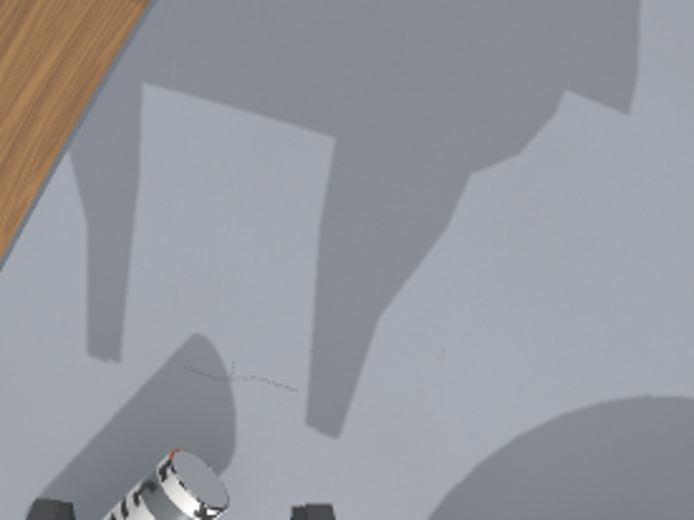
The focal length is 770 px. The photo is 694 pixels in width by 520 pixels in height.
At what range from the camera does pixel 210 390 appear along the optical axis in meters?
0.136

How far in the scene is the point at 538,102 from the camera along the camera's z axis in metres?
0.129

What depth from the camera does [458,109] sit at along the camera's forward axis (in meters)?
0.130

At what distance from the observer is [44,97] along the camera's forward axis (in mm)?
792

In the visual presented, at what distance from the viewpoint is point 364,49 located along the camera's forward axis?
0.129 metres

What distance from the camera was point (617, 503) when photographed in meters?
0.135

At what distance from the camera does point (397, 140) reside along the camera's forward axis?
0.131m

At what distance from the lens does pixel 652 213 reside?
13.0 cm

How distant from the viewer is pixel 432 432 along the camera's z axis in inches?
5.33
